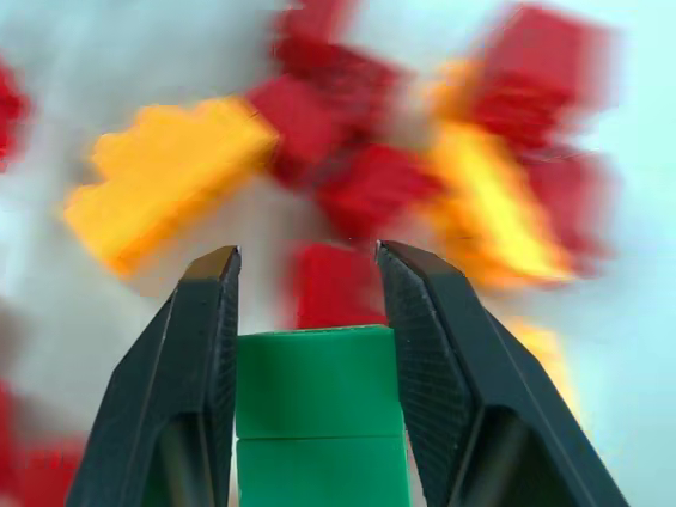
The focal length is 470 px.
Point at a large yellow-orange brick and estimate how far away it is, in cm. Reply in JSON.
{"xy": [169, 166], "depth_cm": 14.0}
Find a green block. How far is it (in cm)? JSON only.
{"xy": [310, 384], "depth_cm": 8.6}
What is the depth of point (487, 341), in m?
0.06
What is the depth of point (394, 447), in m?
0.08
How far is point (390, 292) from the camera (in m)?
0.09
